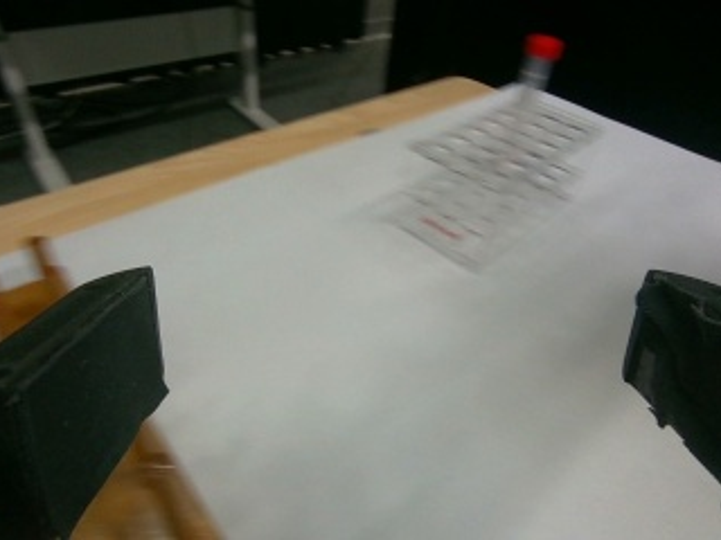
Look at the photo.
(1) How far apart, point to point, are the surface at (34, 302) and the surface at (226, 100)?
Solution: 186.4 cm
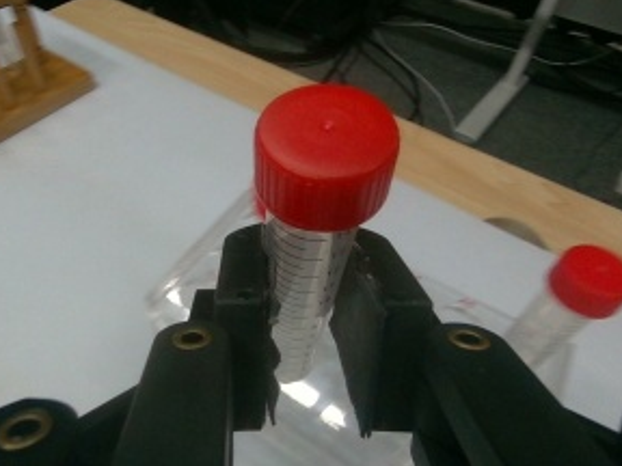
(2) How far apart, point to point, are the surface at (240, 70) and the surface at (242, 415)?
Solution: 44.2 cm
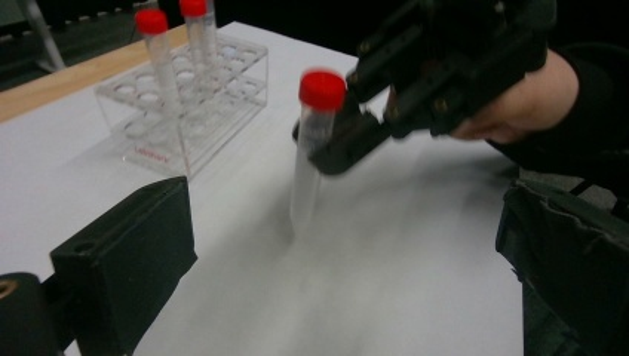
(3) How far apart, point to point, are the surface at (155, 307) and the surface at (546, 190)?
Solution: 9.6 cm
